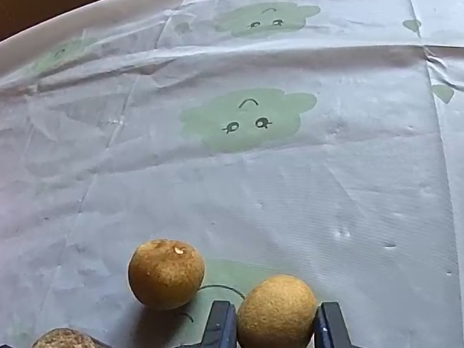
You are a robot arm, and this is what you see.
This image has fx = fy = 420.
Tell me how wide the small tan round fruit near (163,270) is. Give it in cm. About 2.6cm.
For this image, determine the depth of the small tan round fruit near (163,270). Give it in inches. Roughly 5.4in from the viewpoint.
